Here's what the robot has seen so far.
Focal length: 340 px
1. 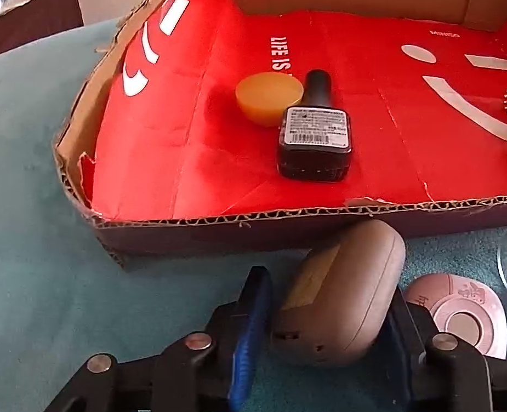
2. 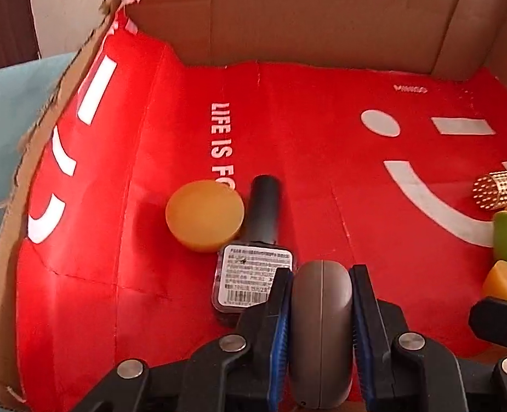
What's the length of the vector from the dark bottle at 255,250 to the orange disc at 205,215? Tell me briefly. 3.0 cm or so.
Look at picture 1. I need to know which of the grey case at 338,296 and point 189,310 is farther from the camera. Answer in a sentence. I think point 189,310.
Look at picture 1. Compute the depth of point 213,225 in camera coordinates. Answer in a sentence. The depth is 10.6 cm.
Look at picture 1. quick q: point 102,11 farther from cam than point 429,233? Yes
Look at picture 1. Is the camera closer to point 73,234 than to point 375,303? No
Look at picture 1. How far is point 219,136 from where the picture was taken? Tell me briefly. Looks like 17.3 cm.
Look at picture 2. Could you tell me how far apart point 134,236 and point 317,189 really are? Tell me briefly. Best guess: 10.3 cm.
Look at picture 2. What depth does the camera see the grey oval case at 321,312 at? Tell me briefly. 9.4 cm from the camera.
